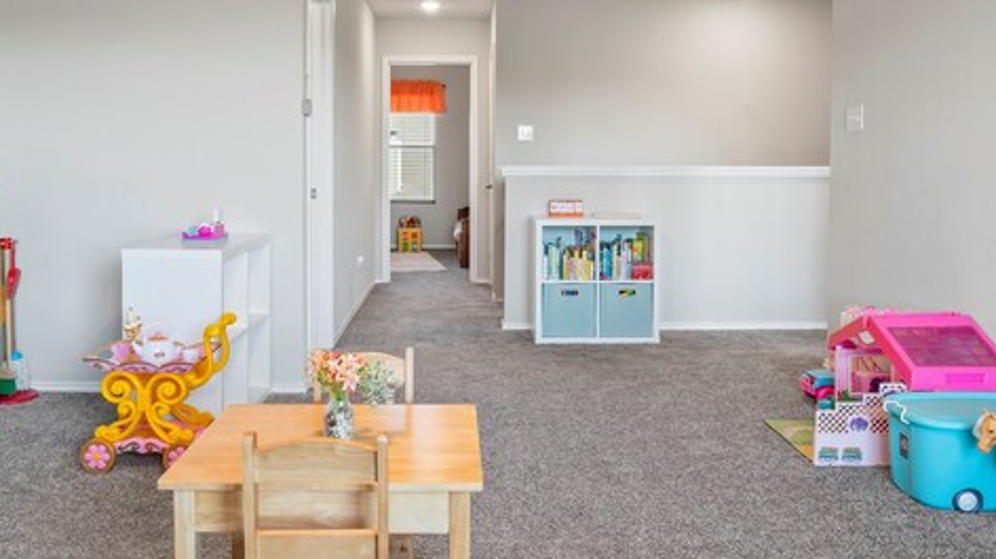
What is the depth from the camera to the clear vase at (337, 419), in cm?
188.1
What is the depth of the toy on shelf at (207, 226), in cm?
397.6
